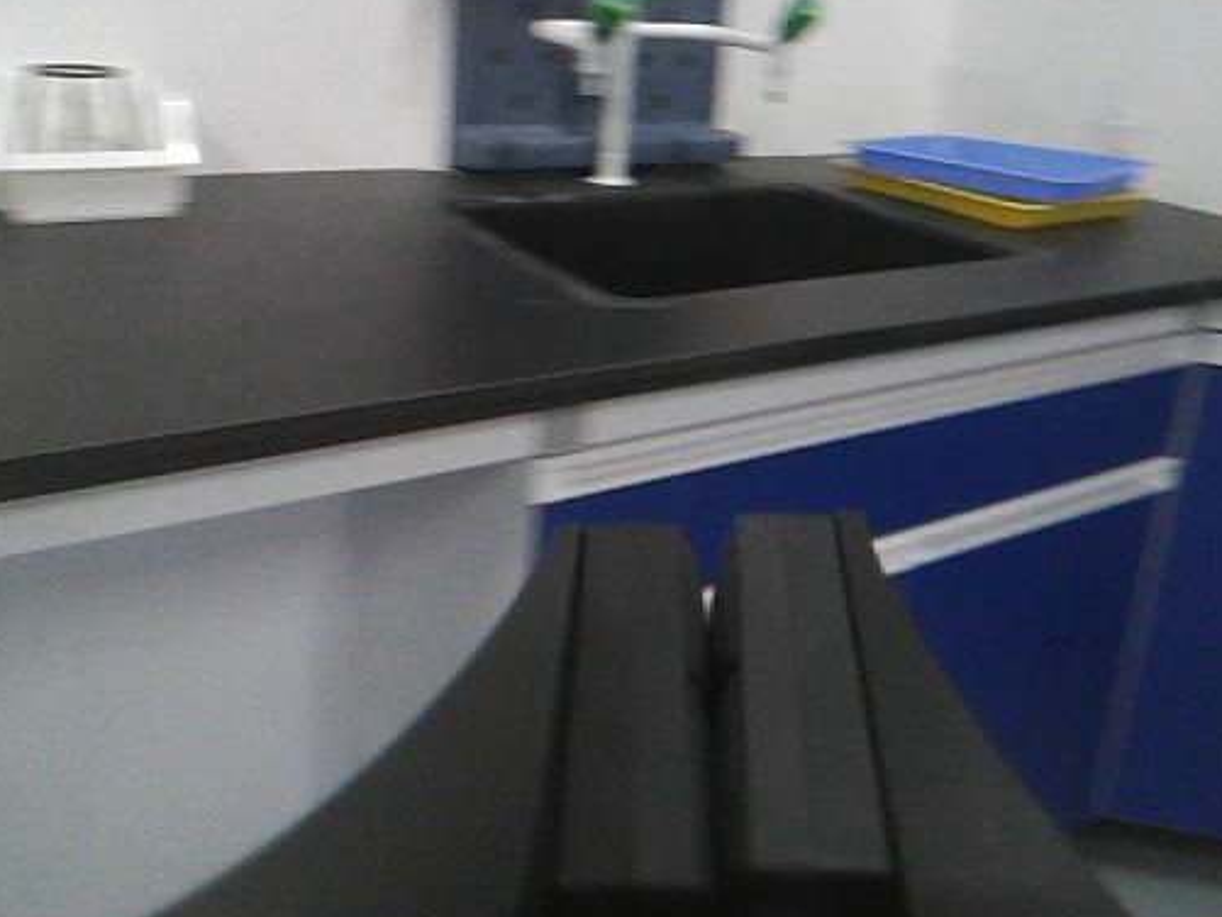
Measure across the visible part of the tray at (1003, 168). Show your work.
True size ≈ 33.4 cm
Endpoints: (859, 151), (1132, 185)
Size in the image = √((1132 - 859)² + (185 - 151)²) = 275 px
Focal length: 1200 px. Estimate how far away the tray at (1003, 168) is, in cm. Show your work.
Depth = focal length × true size / size in the image = 1200 × 33.4 / 275 = 145.7 cm
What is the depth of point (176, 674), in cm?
103.4
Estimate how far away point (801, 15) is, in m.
1.31
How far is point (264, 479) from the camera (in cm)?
70.6
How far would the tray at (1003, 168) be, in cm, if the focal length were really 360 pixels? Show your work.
Depth = focal length × true size / size in the image = 360 × 33.4 / 275 = 43.7 cm
